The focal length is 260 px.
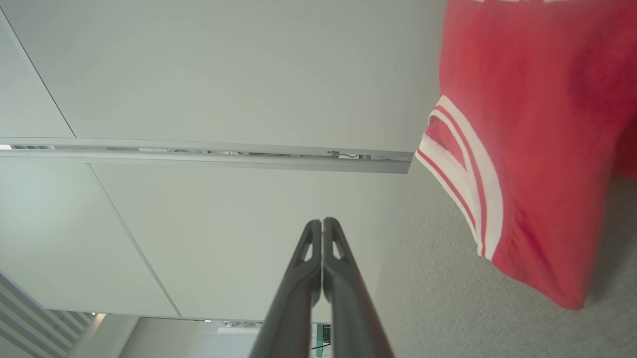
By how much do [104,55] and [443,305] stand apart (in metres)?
0.903

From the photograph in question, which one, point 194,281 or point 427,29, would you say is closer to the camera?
point 427,29

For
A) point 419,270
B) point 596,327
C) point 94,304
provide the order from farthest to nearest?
1. point 94,304
2. point 419,270
3. point 596,327

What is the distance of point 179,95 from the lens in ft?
2.360

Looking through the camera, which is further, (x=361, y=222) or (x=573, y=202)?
(x=361, y=222)

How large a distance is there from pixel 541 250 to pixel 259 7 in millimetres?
667

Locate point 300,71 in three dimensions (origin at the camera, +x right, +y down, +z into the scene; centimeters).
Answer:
(-4.3, -26.2, 66.9)

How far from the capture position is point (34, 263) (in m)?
1.185

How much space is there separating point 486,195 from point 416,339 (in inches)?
10.93

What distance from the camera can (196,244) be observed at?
105.2 cm

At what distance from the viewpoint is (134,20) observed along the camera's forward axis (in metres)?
0.623

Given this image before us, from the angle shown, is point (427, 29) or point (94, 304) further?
point (94, 304)

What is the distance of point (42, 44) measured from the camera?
2.157 ft

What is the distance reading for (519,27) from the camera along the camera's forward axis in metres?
0.128

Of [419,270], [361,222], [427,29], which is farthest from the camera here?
[361,222]

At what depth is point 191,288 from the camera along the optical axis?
1.244 m

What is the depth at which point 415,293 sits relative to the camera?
1.180 ft

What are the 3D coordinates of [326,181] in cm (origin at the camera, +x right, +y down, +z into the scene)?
(2.6, 0.9, 84.0)

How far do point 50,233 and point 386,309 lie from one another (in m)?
1.375

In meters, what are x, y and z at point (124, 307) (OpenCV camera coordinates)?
(-1.080, 0.716, 1.376)

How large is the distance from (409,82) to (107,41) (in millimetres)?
743

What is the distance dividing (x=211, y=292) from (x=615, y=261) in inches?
55.93

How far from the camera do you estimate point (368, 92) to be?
2.252ft
